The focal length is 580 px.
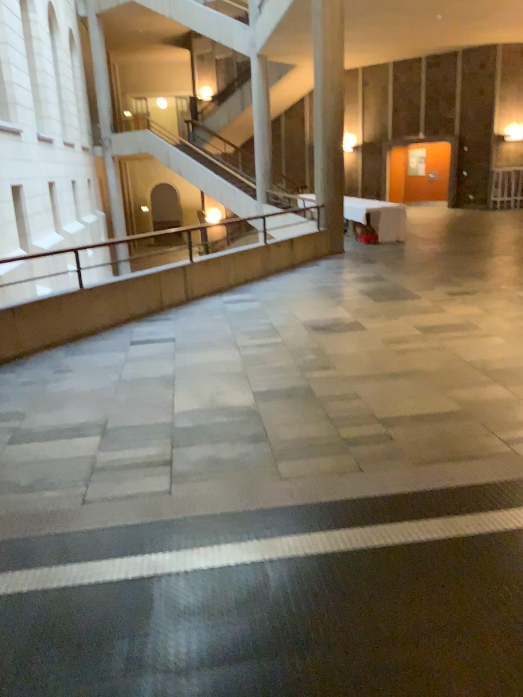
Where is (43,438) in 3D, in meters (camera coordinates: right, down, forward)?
(-1.41, 0.63, 3.75)

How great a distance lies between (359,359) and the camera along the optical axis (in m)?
4.87

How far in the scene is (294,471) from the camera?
320cm

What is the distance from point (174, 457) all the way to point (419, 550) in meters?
1.55

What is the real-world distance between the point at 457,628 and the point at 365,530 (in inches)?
25.7

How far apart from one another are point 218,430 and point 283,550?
53.2 inches

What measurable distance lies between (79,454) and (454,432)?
7.56ft

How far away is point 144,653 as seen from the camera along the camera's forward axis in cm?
195

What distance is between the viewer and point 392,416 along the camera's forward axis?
3.83 metres

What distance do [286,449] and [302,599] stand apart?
4.31 ft

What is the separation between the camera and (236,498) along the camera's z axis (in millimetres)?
2947

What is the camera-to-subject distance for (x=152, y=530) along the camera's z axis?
2711mm

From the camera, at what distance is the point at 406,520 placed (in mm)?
2662

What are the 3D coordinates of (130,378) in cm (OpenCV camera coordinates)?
(-106, 31, 472)

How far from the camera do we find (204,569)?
2.40m

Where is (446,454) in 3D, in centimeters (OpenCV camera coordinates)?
(106, 65, 329)

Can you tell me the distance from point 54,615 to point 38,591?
20cm

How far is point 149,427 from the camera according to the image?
384 centimetres
